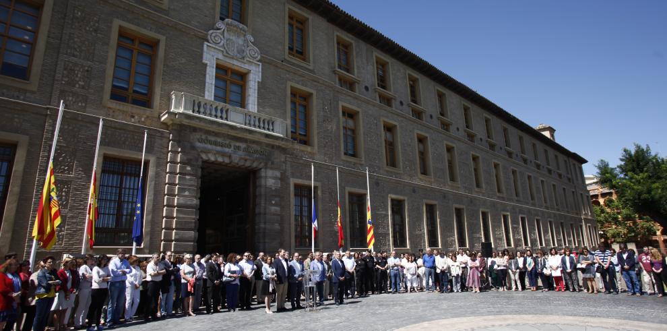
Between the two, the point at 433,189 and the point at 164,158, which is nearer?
the point at 164,158

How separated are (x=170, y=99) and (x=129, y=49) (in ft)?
6.73

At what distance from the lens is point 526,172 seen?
111 feet

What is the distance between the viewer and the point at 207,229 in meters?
17.6

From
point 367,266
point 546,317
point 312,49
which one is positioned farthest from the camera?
point 312,49

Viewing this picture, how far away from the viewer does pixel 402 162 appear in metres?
21.5

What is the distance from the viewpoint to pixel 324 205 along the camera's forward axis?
1669 cm

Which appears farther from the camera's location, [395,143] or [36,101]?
[395,143]

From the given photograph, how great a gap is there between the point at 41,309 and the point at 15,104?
5.80 m

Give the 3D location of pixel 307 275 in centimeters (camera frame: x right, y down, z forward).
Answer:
(-74, 312, 1107)

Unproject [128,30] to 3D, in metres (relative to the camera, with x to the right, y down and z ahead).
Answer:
(-6.65, -4.37, 12.62)

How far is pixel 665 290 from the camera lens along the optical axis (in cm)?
1428

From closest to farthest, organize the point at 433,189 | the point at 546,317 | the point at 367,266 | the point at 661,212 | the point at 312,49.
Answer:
the point at 546,317 → the point at 367,266 → the point at 312,49 → the point at 433,189 → the point at 661,212

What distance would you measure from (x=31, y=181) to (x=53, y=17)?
472 centimetres

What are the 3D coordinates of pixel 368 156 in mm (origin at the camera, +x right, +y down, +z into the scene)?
(1750, -442, 19641)

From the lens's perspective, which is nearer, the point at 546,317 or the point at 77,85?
the point at 546,317

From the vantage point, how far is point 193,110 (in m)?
13.0

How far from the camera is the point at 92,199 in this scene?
10227 millimetres

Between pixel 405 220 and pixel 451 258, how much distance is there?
14.2 ft

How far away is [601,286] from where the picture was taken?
15203 mm

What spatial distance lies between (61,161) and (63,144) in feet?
1.57

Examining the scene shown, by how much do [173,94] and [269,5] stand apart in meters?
6.76

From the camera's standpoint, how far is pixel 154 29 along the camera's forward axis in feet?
43.2
